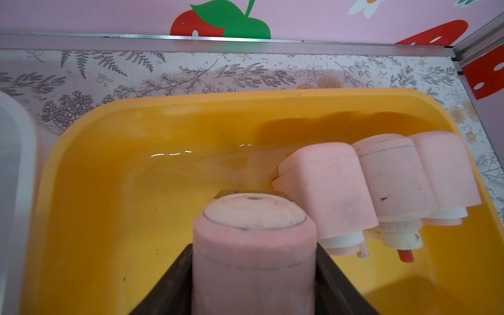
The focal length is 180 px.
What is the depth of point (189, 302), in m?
0.076
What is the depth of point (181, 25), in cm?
24.4
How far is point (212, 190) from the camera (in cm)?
19.4
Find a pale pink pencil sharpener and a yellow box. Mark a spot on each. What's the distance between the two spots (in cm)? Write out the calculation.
Pale pink pencil sharpener: at (254, 242), depth ≈ 6.3 cm
Yellow box: at (144, 160), depth ≈ 18.7 cm
Difference across the image ≈ 11.5 cm
Depth difference = 18.7 − 6.3 = 12.4 cm
Total distance = √(difference across the image² + depth difference²) = √(11.5² + 12.4²) = 16.9 cm
